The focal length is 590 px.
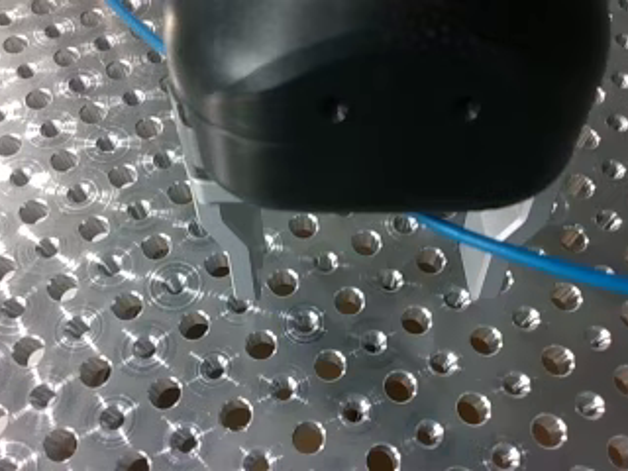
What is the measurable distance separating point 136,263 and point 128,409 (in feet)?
0.140

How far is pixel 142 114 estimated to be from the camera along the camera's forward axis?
0.204 m

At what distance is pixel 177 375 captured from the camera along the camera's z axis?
163 millimetres

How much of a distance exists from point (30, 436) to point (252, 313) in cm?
6.6

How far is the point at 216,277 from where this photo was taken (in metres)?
0.184

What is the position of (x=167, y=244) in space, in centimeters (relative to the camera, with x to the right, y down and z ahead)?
(-4.5, 0.3, 18.4)

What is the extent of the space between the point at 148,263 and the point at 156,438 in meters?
0.051

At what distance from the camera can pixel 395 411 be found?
15.9 centimetres

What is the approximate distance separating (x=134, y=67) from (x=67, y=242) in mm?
70

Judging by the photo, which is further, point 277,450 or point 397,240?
point 397,240

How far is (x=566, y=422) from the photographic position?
0.158m

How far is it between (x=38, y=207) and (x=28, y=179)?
0.011 metres

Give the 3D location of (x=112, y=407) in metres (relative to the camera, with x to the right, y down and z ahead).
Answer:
(-0.054, 0.046, 0.159)

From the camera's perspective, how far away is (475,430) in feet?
0.514

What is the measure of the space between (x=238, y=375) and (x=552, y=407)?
86 mm

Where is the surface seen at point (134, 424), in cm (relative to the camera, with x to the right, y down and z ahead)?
(-4.7, 5.0, 15.7)

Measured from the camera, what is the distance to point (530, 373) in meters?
0.164

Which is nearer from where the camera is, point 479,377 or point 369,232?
point 479,377

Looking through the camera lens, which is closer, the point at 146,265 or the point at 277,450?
the point at 277,450

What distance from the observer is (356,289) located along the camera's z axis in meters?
0.175

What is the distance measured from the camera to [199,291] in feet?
0.572
